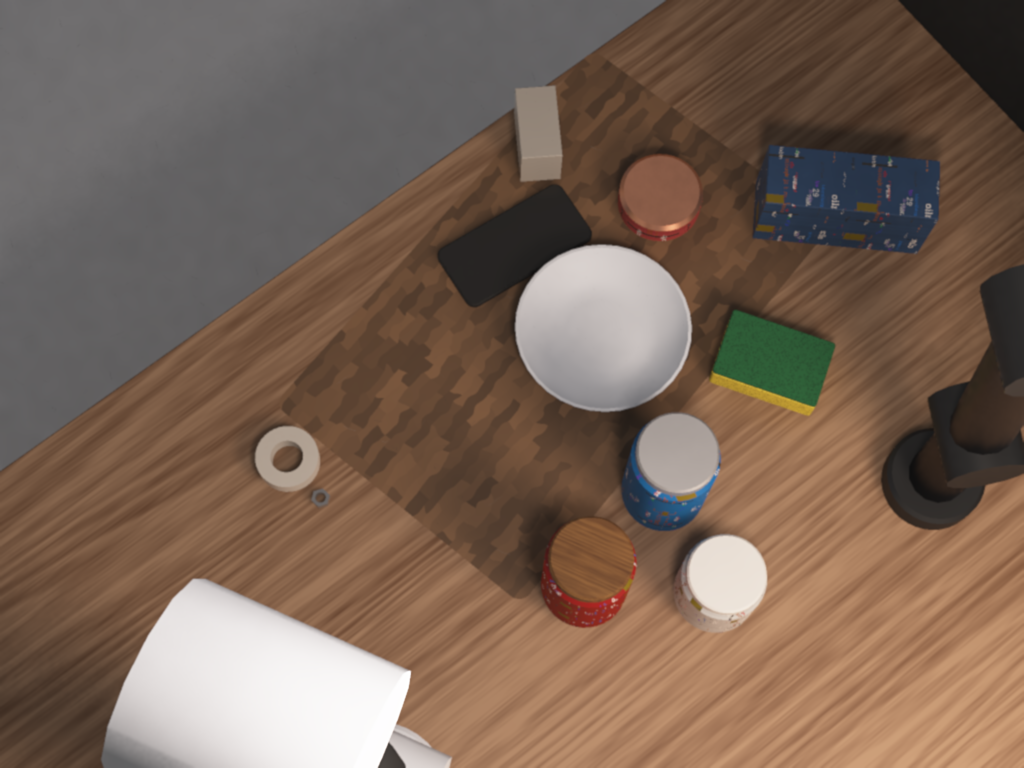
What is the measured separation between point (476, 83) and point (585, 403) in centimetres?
127.2

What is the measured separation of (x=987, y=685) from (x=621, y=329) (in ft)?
1.617

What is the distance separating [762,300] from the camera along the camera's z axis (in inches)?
69.40

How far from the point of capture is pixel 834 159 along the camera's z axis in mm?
1709

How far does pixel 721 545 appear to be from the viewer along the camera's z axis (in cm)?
158.7

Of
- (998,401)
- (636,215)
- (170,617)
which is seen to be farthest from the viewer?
(636,215)

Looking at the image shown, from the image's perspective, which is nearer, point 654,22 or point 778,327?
point 778,327

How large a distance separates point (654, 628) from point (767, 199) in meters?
0.431

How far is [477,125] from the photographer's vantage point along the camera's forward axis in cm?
283.6

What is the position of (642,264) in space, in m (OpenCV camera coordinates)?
(0.131, -0.120, 1.746)

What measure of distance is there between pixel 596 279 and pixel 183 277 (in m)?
1.166

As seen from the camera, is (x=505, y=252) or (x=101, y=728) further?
(x=505, y=252)

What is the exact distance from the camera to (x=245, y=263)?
276.0cm

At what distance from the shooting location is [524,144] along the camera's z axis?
1.748 m

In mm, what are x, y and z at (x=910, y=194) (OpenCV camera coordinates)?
(390, -185, 1698)

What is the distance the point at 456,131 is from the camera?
2832 millimetres

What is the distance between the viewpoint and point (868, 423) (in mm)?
1726

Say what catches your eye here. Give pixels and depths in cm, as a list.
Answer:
- box (846, 199): 169.6 cm
